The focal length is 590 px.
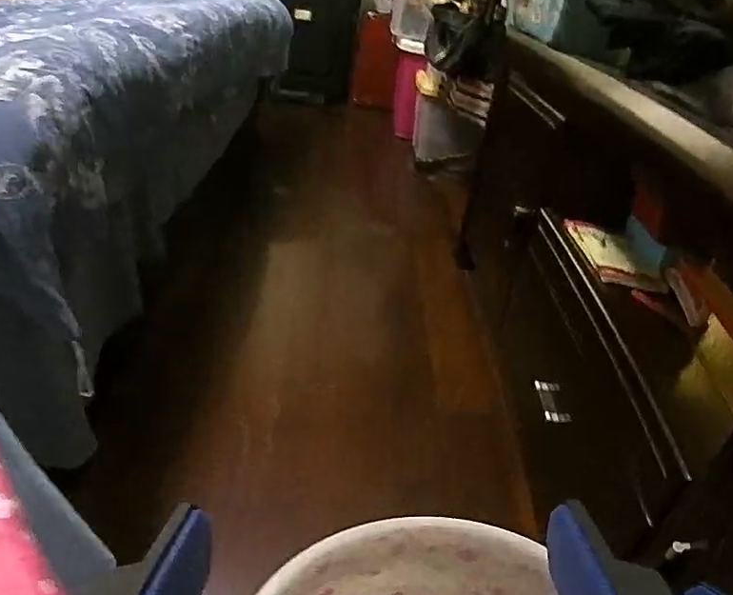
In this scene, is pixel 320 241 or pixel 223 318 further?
pixel 320 241

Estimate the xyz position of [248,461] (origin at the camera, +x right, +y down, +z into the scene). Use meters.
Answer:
(-0.181, 0.247, 0.854)

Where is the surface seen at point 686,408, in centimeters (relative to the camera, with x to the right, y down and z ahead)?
(33.6, 11.0, 53.9)

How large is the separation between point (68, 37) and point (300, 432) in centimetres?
69.0

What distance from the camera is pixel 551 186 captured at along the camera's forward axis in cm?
92.0

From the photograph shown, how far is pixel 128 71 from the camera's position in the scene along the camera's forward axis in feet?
2.146

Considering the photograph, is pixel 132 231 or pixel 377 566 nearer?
pixel 377 566

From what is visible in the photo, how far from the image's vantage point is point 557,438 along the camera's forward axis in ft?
2.524

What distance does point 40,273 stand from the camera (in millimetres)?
470

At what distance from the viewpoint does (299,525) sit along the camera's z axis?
30.38 inches

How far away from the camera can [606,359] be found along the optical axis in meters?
0.641

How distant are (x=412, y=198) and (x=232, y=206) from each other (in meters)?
0.583

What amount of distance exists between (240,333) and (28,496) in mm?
768

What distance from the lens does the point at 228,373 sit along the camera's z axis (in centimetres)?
102.2

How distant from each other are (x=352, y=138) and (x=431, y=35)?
670 mm

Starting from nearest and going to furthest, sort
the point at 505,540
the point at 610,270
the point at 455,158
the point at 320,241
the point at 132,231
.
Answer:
the point at 505,540
the point at 610,270
the point at 132,231
the point at 320,241
the point at 455,158

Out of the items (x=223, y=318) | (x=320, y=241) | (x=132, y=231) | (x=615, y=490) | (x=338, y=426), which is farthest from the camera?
(x=320, y=241)

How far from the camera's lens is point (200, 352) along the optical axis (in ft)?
3.460

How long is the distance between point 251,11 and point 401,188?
827mm

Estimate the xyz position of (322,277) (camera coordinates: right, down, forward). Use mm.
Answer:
(-103, -47, 1360)

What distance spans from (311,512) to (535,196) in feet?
2.076

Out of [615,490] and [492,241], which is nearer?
[615,490]

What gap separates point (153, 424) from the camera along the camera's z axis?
88.2 centimetres
